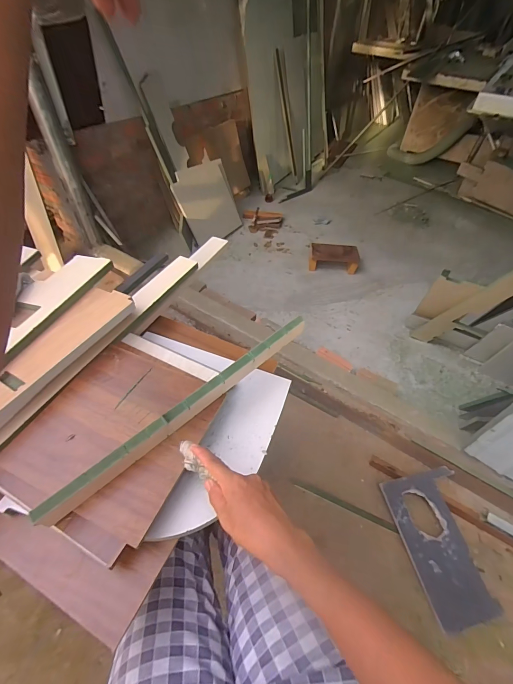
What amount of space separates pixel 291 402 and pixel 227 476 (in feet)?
2.93

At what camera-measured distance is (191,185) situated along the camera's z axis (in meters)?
2.12

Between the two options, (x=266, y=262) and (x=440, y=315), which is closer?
(x=440, y=315)

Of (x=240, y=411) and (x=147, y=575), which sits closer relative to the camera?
(x=147, y=575)

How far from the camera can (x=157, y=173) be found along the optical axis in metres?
2.17

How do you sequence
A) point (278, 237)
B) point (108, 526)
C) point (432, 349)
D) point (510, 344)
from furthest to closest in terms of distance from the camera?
point (278, 237) → point (432, 349) → point (510, 344) → point (108, 526)

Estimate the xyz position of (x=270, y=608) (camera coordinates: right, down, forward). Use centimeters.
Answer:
(1.9, 36.9, 44.2)

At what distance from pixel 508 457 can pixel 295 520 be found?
0.70 meters

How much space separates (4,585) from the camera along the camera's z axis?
861mm

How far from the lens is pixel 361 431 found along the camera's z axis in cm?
117.6

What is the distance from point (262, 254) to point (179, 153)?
2.685ft

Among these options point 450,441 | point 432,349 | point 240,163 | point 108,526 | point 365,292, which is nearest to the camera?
point 108,526

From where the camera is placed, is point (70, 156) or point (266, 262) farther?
point (266, 262)

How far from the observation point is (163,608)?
45.0 centimetres

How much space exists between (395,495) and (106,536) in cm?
89.3

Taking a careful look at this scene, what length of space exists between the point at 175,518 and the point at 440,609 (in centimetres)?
87.5

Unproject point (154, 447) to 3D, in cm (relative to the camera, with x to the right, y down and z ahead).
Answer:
(-14.9, 15.4, 46.7)

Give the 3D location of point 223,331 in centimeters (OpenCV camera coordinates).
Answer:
(-15.4, -5.0, 148.9)

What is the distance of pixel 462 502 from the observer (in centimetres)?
106.6

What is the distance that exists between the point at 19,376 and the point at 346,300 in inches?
68.18

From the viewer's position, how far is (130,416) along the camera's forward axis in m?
0.50

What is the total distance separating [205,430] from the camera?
48.6cm

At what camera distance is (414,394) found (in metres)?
1.50
